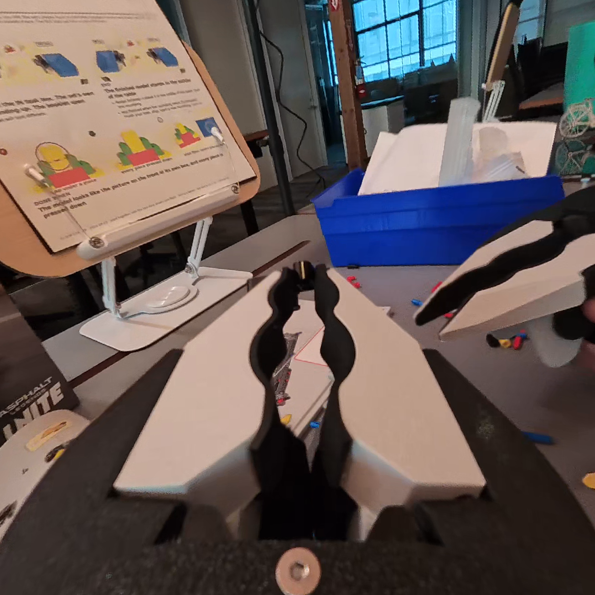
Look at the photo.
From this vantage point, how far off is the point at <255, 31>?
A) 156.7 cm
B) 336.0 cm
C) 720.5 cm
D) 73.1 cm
D) 73.1 cm
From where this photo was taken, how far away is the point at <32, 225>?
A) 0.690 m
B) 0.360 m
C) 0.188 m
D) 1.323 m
B) 0.360 m
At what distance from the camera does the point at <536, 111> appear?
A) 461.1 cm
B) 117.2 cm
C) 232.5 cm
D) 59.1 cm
C) 232.5 cm
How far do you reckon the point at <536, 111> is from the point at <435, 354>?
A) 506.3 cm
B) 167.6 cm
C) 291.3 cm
C) 291.3 cm
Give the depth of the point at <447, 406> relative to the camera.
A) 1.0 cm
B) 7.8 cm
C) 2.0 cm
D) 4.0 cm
B) 7.8 cm
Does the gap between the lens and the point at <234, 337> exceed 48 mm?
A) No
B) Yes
B) Yes
